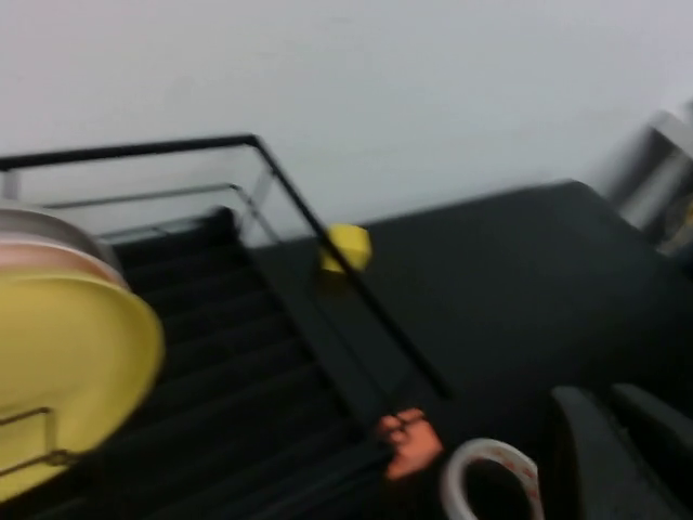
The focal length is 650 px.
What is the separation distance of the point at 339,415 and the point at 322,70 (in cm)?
31.1

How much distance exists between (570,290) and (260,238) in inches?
16.06

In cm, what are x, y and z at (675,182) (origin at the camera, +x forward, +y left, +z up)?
(118.3, -59.6, 15.5)

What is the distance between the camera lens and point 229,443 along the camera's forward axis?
20.60 inches

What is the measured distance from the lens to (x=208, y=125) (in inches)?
22.54

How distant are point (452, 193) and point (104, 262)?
0.563m

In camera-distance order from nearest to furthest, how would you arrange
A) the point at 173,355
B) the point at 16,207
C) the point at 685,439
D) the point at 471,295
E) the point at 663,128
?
the point at 685,439 < the point at 16,207 < the point at 173,355 < the point at 471,295 < the point at 663,128

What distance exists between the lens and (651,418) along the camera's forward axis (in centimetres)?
9.7

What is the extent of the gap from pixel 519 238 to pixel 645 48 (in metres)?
0.301

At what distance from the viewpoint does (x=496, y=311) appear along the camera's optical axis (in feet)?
2.509

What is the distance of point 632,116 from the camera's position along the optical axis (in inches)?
39.29

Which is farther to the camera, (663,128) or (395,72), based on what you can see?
(663,128)

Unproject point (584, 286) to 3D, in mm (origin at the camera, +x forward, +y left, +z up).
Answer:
(859, -316, -23)

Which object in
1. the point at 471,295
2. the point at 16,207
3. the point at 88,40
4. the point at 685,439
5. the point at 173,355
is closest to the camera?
the point at 685,439

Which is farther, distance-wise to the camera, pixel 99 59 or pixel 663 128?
pixel 663 128

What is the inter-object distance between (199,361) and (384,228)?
1.080 feet

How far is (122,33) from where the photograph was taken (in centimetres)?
47.2

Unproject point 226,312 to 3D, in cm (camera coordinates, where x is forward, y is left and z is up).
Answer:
(62.2, 11.0, -4.1)

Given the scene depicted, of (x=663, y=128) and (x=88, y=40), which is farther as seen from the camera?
(x=663, y=128)

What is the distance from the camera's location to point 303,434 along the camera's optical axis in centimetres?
55.1

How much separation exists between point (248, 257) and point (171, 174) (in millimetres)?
122

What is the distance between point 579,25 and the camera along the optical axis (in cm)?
75.9

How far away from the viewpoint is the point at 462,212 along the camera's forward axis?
0.899m
